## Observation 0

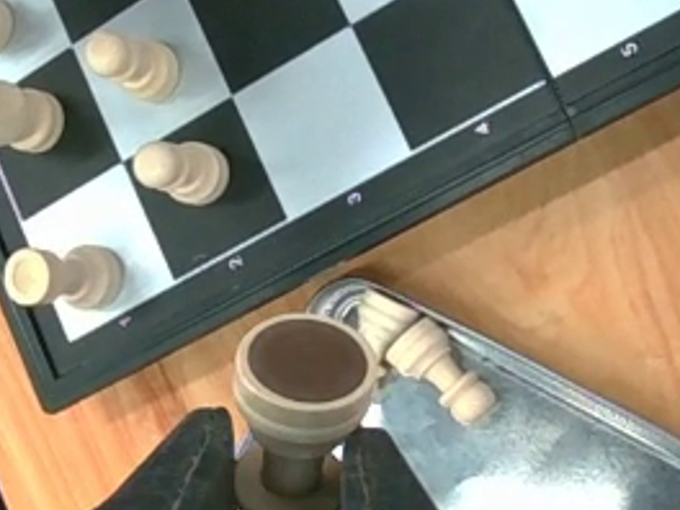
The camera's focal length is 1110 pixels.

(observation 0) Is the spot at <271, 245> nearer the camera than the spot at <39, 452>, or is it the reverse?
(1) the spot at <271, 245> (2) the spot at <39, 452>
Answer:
(1)
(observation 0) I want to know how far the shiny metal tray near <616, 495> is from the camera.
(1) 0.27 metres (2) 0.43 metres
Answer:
(1)
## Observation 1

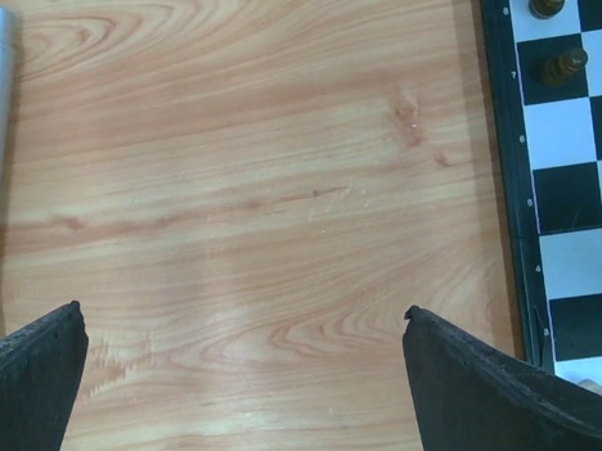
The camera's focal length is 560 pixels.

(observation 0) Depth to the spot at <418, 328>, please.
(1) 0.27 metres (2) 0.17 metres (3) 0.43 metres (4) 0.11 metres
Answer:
(1)
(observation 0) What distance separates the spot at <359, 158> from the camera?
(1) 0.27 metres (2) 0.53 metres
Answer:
(1)
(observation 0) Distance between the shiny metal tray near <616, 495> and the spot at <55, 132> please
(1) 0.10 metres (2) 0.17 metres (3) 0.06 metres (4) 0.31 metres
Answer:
(2)
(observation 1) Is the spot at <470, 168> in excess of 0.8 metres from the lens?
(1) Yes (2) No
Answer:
(2)
